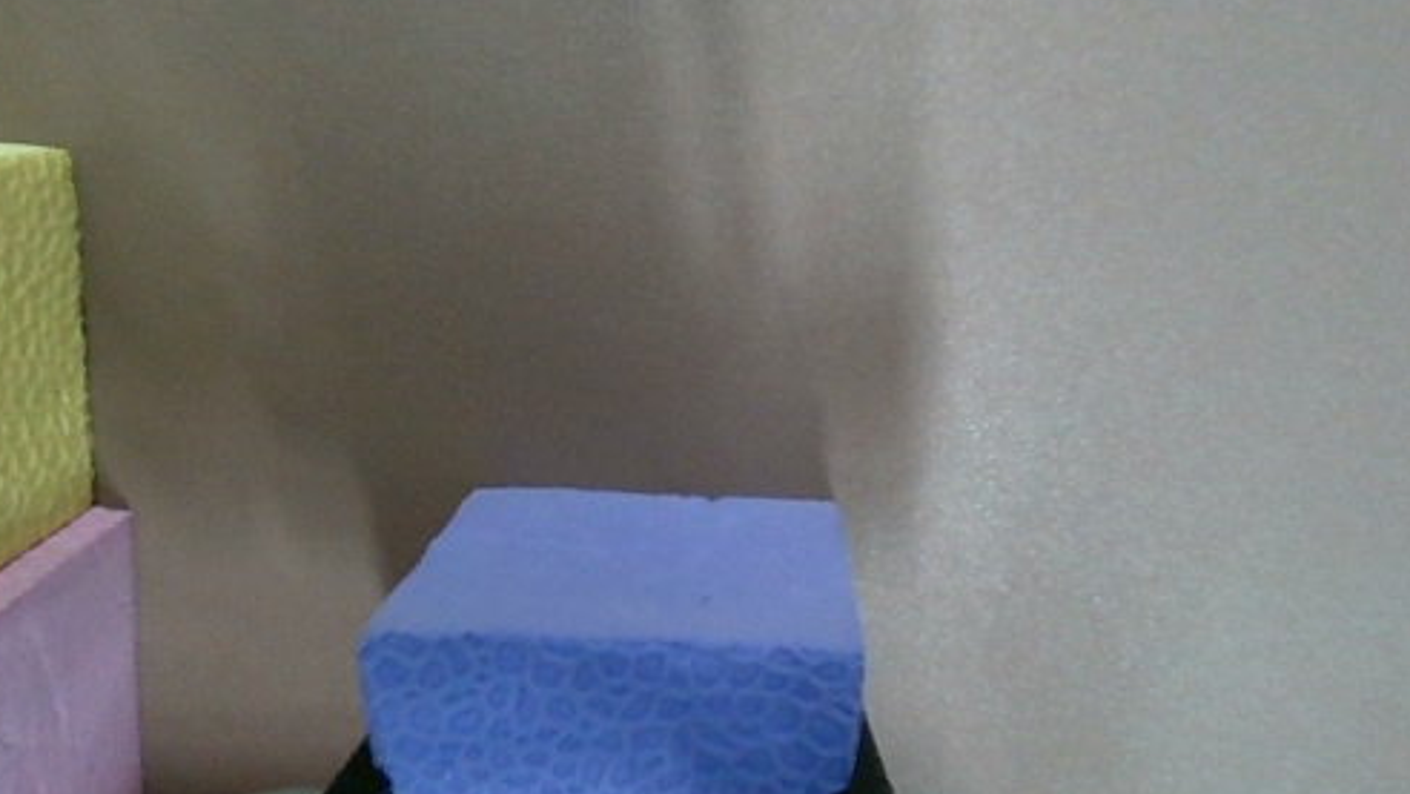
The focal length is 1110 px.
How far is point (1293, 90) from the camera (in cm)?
16.0
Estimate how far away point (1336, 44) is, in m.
0.16
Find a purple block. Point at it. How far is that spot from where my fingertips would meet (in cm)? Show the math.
Where the fingertips would meet: pixel (630, 775), depth ≈ 16.4 cm
Purple block: pixel (611, 680), depth ≈ 12.7 cm
Ahead = object depth − fingertip depth = 12.7 − 16.4 = -3.7 cm
Right of the fingertips ≈ 0.0 cm
Down from the fingertips ≈ -2.5 cm
Distance = √(ahead² + right² + down²) = √((-3.7)² + 0.0² + (-2.5)²) = 4.5 cm
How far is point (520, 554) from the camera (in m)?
0.15
